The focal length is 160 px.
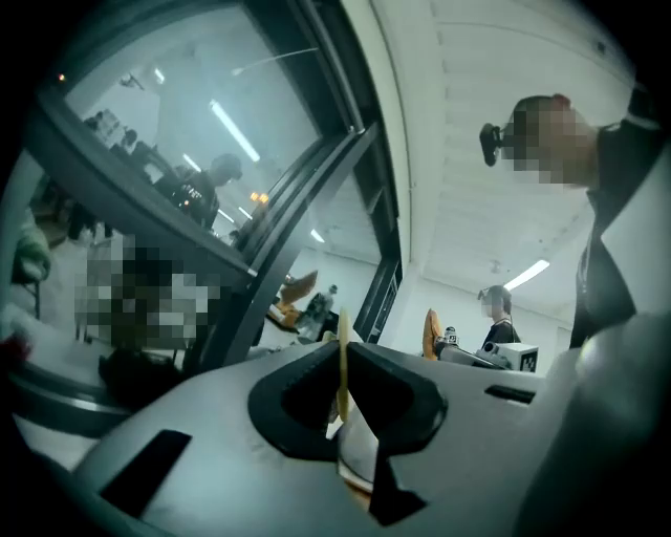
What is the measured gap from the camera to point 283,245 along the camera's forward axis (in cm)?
47.4

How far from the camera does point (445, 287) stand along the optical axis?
3528 millimetres

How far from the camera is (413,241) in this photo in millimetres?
2663

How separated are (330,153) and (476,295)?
446.0 cm

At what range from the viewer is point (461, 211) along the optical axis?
187.9 cm

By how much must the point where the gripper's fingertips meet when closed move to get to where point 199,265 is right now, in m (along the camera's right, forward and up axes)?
(-0.343, 0.199, 0.056)

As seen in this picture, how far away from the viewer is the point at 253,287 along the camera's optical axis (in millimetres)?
438

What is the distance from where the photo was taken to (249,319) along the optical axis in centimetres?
42.5

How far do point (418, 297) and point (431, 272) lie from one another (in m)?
0.74

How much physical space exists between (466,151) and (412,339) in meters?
3.50

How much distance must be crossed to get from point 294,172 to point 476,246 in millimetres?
3105

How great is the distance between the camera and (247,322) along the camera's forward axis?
424mm

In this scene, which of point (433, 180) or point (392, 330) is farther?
point (392, 330)

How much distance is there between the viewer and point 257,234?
0.47m

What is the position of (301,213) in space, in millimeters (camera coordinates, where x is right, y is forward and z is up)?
(-126, 506, 179)

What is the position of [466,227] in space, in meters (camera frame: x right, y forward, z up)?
(1.993, 2.067, 0.630)

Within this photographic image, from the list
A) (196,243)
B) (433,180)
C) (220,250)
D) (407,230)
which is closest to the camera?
(196,243)

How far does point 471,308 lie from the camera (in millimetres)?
3088

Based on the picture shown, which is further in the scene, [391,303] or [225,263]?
[391,303]

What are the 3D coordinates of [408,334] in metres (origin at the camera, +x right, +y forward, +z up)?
(1.560, 3.262, -1.517)

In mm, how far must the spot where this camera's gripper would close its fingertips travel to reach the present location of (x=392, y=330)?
3042

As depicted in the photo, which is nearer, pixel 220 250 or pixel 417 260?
pixel 220 250

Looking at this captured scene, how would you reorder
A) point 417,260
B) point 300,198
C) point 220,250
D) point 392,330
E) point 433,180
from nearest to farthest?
point 220,250 → point 300,198 → point 433,180 → point 392,330 → point 417,260

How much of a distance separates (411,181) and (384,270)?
120.1 cm

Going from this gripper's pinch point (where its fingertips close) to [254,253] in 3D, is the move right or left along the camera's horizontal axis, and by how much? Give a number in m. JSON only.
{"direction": "left", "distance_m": 0.262}

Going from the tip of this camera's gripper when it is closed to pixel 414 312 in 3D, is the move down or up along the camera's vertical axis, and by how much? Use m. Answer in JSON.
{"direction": "down", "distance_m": 1.009}

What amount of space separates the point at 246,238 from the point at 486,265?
378.4 centimetres
